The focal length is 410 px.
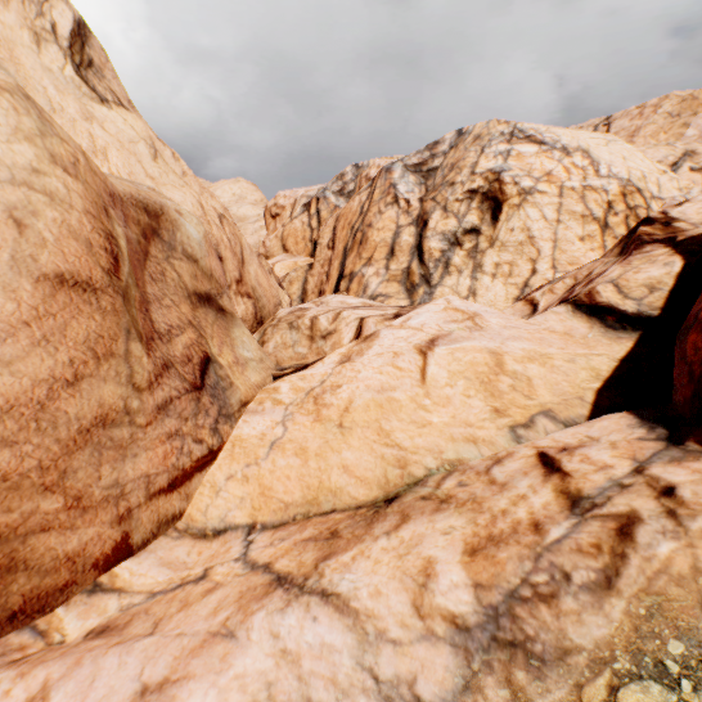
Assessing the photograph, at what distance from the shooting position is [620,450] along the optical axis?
512 cm

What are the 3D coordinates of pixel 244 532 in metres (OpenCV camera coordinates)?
(-1.79, 3.04, 7.16)

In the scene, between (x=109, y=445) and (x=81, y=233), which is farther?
(x=109, y=445)

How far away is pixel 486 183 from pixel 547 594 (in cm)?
1947

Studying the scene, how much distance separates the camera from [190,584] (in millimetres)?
6012

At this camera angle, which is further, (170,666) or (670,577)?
(170,666)

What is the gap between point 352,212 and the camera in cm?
2775

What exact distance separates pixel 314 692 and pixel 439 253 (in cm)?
1815

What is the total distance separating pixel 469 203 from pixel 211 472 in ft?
57.2

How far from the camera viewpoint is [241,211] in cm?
4901

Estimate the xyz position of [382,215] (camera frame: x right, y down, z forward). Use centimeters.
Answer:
(181, -785, 2314)

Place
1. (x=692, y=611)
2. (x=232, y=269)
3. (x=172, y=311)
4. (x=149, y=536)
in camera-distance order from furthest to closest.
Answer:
(x=232, y=269) > (x=172, y=311) > (x=149, y=536) > (x=692, y=611)

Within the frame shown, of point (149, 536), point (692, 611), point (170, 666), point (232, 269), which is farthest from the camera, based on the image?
point (232, 269)

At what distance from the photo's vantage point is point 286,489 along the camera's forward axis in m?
7.33

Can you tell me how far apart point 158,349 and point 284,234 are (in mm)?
36634

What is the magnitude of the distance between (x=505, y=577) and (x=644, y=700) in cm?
135

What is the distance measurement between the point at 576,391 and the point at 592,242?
1319 centimetres

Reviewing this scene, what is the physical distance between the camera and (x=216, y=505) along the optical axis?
745 cm

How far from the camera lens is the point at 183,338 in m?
7.56

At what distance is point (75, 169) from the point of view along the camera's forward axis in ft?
18.7

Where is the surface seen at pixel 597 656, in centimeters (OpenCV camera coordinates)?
(215, 265, 375)

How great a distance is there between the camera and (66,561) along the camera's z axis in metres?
5.81

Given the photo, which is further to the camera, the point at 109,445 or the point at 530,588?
the point at 109,445
